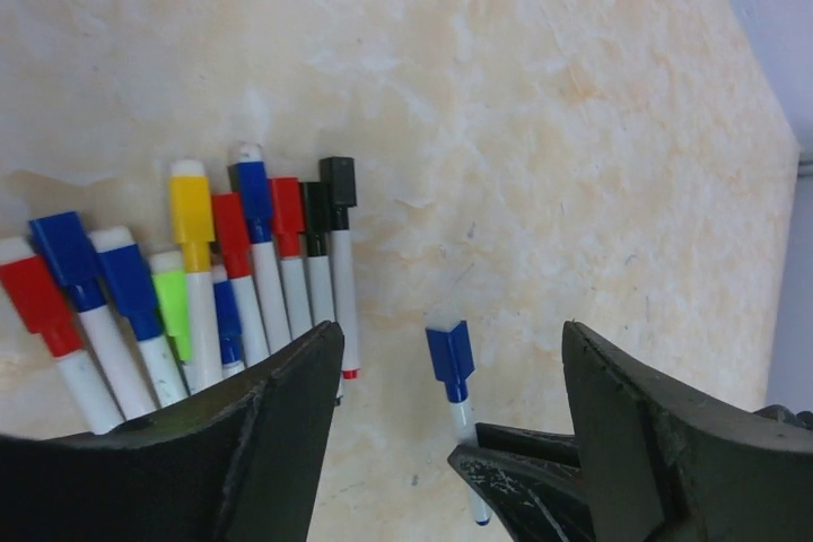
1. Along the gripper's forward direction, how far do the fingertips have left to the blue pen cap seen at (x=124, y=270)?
2.6 centimeters along the approach axis.
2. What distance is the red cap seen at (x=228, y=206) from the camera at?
It's 18.8 centimeters away.
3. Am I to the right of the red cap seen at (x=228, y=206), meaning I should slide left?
Yes.
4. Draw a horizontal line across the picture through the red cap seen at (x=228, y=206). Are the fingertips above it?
No.
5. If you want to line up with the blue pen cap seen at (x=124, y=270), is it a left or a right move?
Left, judging by the image.
